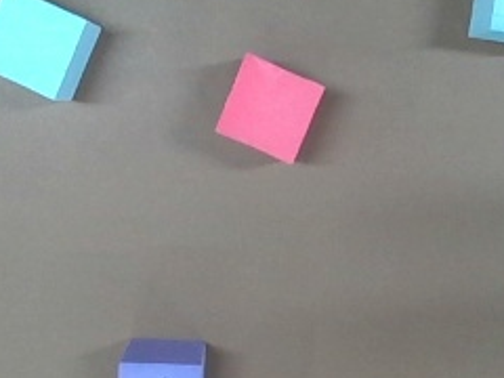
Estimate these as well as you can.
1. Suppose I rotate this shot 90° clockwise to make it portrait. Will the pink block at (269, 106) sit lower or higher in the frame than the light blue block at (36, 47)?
lower
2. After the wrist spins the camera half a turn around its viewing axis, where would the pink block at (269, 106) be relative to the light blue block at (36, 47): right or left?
left
